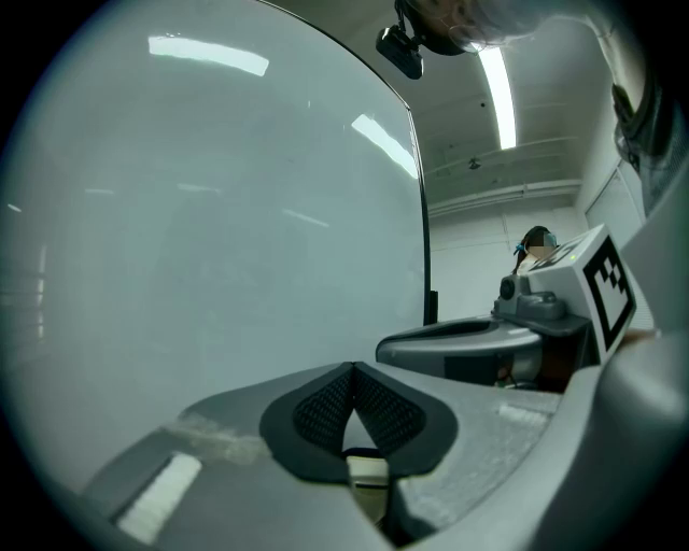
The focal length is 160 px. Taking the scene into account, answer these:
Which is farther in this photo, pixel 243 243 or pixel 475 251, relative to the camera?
pixel 475 251

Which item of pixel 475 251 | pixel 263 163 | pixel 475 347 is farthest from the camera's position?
pixel 475 251

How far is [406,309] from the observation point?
0.24 m

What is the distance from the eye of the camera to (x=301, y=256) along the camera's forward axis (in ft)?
0.47

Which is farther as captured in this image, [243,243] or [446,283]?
[446,283]

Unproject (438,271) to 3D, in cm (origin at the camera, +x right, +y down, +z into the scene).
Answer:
(160.4, -8.0, 261.7)

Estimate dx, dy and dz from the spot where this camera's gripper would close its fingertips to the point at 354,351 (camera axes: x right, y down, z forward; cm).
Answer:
(0.1, 3.3, 6.7)

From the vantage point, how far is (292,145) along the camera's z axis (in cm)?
13.1

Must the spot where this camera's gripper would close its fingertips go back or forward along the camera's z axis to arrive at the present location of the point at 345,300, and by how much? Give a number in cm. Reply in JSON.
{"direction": "forward", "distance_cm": 6.1}

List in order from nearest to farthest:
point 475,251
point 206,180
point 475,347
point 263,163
point 475,347 < point 206,180 < point 263,163 < point 475,251

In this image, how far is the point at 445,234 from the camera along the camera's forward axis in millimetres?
2638

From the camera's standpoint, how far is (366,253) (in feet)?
0.63

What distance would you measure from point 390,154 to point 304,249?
9.05 inches

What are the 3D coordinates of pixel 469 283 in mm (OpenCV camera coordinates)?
(1983, 117, 2254)

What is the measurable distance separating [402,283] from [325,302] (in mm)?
129

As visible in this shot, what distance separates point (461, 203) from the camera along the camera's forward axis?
2428 mm

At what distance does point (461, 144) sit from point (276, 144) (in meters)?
3.21

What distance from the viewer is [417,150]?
298 mm

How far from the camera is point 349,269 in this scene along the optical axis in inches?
6.89

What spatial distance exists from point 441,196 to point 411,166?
3146 millimetres

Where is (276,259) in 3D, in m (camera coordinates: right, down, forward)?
(-0.058, -0.014, 0.128)

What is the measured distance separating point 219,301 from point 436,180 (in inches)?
135.13

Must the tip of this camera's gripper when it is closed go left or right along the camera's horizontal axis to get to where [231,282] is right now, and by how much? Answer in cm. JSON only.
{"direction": "left", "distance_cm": 9.3}

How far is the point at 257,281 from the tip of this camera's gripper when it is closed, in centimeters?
9.3

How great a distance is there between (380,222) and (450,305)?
278.7 cm

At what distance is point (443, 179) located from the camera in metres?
2.40

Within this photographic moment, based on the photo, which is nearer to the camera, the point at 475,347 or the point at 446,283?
the point at 475,347
